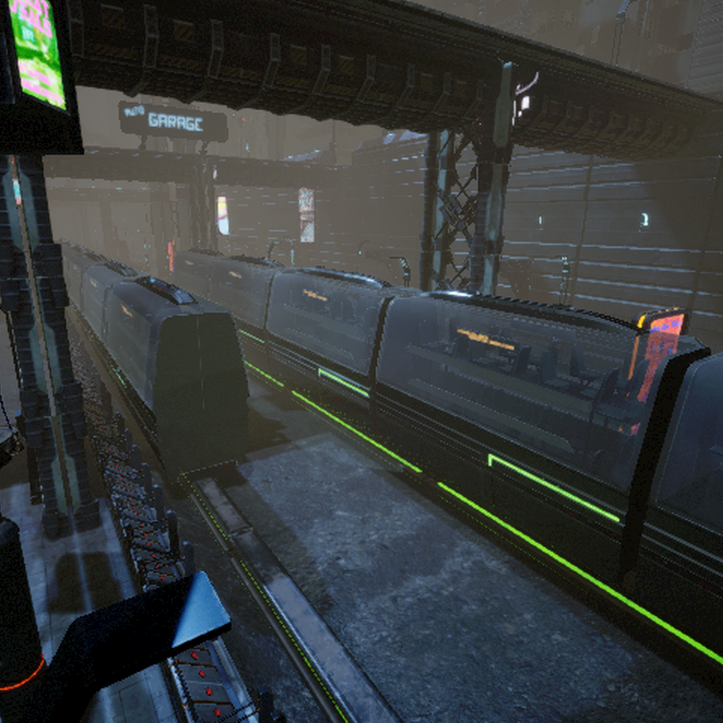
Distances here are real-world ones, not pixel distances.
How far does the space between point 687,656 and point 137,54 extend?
1626 cm

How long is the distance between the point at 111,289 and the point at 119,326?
2435mm

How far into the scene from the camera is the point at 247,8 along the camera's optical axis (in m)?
9.98

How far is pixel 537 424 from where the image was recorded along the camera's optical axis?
1190 cm

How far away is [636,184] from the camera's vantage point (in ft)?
82.1

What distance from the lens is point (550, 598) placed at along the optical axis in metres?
11.3

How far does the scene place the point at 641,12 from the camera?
35275 millimetres

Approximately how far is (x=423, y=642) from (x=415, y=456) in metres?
5.75

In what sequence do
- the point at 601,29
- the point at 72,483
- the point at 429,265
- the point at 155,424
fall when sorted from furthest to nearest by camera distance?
the point at 601,29, the point at 429,265, the point at 155,424, the point at 72,483

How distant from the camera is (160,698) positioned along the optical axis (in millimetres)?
7403

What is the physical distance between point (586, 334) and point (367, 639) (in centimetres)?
2370

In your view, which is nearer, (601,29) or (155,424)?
(155,424)

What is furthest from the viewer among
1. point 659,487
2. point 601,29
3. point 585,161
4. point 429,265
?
point 601,29

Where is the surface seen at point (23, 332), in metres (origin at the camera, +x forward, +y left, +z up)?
(9.48, 6.97, 0.59)

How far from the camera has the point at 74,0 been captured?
832 centimetres

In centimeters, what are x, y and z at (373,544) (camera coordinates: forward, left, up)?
(1288, -28, -487)

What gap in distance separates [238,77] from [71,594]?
1169cm

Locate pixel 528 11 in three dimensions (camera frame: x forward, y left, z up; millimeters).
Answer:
(39575, -13398, 28403)

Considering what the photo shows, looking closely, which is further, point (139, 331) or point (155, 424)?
point (139, 331)

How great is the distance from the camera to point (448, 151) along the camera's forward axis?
1819 cm

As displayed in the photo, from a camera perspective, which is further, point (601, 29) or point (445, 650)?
point (601, 29)

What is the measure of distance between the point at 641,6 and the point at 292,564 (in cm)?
4370

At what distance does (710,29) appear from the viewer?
101 ft
